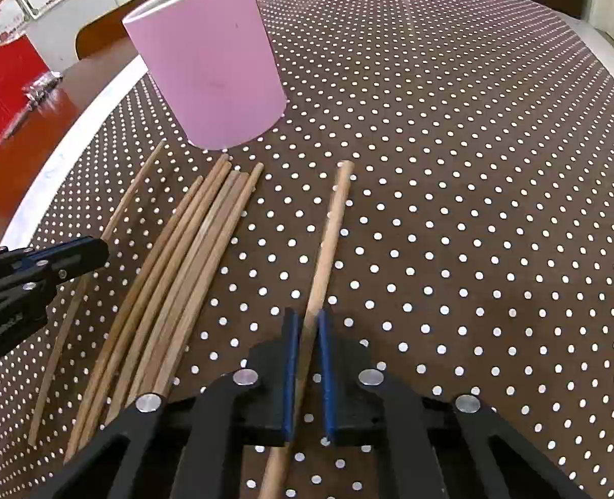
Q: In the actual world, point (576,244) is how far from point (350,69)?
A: Approximately 0.223m.
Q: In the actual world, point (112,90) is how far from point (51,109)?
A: Approximately 0.260m.
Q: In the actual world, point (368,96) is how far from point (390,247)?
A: Approximately 0.131m.
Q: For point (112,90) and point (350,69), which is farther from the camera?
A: Point (112,90).
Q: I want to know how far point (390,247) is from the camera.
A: Approximately 0.155m.
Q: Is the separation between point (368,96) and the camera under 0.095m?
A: No.
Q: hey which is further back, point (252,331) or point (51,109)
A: Point (51,109).
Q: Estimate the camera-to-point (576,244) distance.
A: Approximately 0.133m.
